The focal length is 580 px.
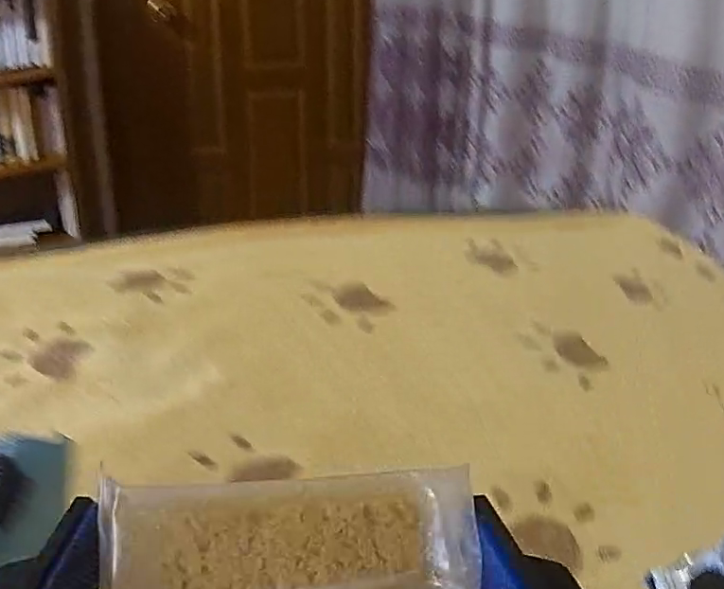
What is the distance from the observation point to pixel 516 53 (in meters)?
1.10

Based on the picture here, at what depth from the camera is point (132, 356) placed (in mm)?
353

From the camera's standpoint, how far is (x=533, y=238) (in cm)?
57.2

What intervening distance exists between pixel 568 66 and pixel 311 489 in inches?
39.91

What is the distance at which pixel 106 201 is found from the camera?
164.8 centimetres

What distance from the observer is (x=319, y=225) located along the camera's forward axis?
55.2 cm

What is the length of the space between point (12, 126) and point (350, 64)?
1.00 m

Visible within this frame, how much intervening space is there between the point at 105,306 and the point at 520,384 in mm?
297

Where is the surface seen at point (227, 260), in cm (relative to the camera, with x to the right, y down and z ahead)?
(-11.2, -2.9, 47.9)

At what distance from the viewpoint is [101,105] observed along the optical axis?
155.3cm

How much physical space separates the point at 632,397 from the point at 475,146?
3.400ft

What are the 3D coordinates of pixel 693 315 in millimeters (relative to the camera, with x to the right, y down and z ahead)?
(304, 11, 471)

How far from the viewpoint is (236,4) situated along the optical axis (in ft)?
5.02

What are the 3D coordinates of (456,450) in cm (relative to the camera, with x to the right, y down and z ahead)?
(5.4, 8.4, 31.1)

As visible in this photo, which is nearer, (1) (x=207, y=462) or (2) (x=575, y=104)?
(1) (x=207, y=462)

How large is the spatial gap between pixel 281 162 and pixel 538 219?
1290mm

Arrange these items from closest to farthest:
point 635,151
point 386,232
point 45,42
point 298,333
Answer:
point 298,333 < point 386,232 < point 635,151 < point 45,42

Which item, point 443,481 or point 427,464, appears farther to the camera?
point 427,464

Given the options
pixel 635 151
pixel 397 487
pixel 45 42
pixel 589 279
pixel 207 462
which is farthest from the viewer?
pixel 45 42

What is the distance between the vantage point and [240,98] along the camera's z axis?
1666 millimetres

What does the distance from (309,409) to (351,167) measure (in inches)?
62.29

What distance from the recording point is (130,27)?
147.5 centimetres

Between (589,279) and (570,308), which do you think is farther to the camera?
(589,279)
